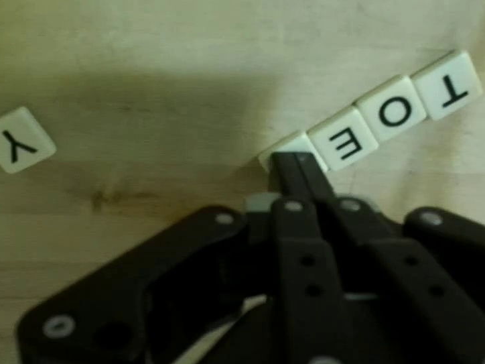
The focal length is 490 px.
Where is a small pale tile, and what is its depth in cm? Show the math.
Location: (446, 81)
Opposite edges: (421, 97), (475, 70)
Apparent size = √((475 − 421)² + (97 − 70)²) = 60 px
True size ≈ 1.9 cm
Depth = focal length × true size ÷ apparent size = 490 × 1.9 ÷ 60 = 15.5 cm
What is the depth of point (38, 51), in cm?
14.9
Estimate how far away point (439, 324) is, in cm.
7.7
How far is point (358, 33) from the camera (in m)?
0.154
